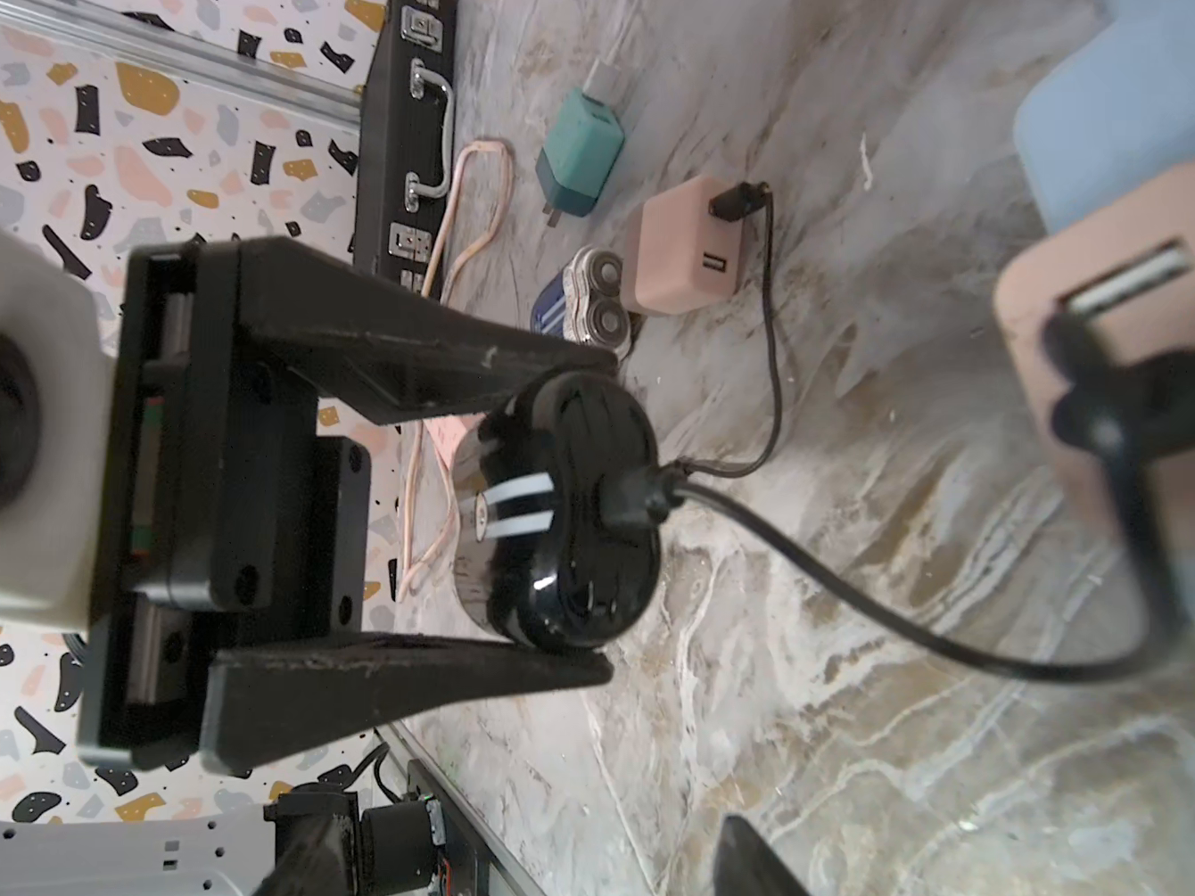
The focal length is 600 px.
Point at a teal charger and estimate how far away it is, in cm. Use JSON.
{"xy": [579, 169], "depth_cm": 31.8}
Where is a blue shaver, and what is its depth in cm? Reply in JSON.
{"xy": [590, 300], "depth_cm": 28.4}
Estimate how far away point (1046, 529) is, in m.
0.139
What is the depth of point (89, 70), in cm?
68.5
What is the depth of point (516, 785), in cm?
39.7
